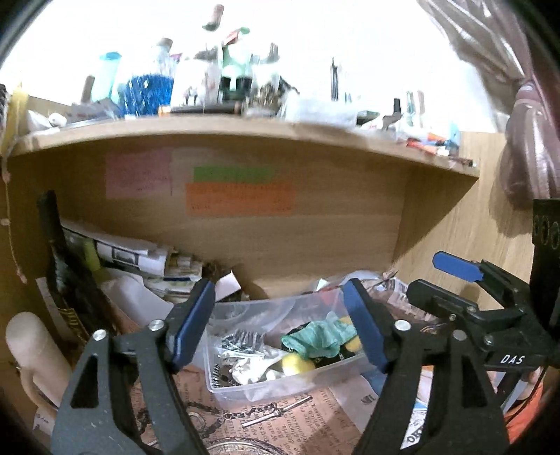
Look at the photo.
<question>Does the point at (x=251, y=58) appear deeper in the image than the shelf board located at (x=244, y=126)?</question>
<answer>Yes</answer>
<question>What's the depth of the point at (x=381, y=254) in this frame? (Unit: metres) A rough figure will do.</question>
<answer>Around 0.54m</answer>
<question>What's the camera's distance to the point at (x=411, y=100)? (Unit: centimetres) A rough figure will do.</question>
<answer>Around 37cm</answer>
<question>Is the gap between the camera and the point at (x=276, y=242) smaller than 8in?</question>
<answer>No</answer>
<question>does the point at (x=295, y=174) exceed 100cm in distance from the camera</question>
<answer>No</answer>
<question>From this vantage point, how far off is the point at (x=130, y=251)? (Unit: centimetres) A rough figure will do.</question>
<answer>Around 25cm</answer>
